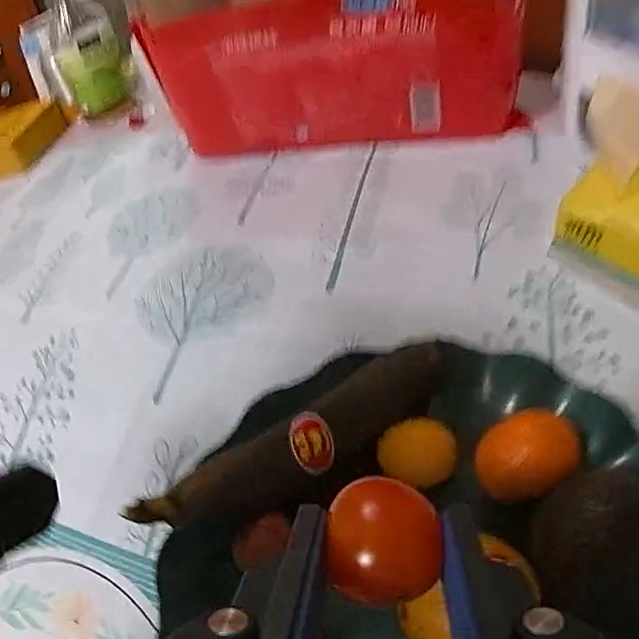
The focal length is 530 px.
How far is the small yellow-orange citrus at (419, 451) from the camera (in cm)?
23.5
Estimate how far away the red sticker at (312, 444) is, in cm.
22.8
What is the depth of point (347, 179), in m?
0.38
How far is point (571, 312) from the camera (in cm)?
29.4
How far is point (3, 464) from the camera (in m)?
0.28
